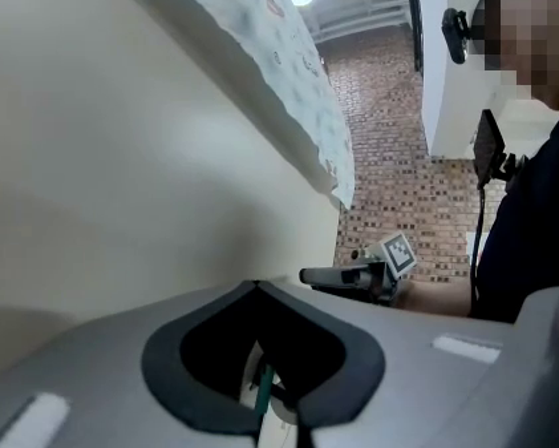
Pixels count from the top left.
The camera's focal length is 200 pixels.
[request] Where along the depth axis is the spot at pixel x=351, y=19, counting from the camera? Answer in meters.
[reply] The spot at pixel x=351, y=19 sits about 2.728 meters away.
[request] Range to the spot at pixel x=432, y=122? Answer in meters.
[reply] 1.811 meters, roughly.
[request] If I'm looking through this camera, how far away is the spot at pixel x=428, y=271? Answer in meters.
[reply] 2.066 meters from the camera.
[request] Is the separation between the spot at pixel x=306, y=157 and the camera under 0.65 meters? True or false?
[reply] True.
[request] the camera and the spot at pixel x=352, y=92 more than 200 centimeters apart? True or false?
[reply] True.
